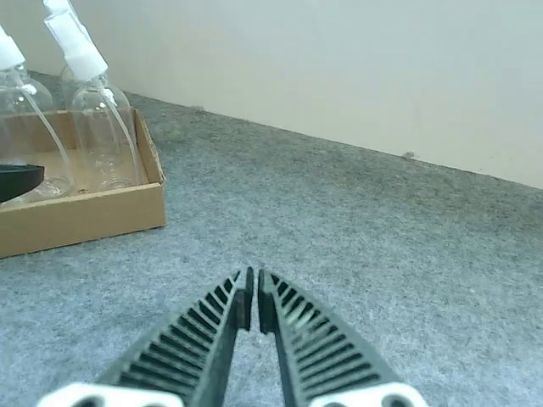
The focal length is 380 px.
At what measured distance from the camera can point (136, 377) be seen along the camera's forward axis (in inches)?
3.13

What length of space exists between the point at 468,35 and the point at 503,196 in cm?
16.4

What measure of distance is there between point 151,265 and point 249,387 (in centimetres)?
11.4

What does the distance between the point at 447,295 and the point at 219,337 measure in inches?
9.11

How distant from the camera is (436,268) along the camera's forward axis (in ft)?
0.99

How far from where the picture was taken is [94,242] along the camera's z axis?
28.9 centimetres

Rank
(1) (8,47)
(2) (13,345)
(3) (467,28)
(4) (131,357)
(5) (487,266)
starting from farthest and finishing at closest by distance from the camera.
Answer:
1. (3) (467,28)
2. (5) (487,266)
3. (1) (8,47)
4. (2) (13,345)
5. (4) (131,357)

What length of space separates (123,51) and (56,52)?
11.3 centimetres

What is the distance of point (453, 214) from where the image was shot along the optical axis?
0.36 metres

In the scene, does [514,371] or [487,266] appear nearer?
[514,371]

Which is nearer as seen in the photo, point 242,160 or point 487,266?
point 487,266

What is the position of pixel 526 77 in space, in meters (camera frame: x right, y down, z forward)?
(0.235, -0.121, 0.367)

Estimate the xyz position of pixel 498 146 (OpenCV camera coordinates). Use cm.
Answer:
(23.0, -6.1, 40.7)

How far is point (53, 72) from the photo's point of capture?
548mm

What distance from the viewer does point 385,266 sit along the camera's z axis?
0.979 ft

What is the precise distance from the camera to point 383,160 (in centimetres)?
43.3

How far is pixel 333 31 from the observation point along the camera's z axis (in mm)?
401
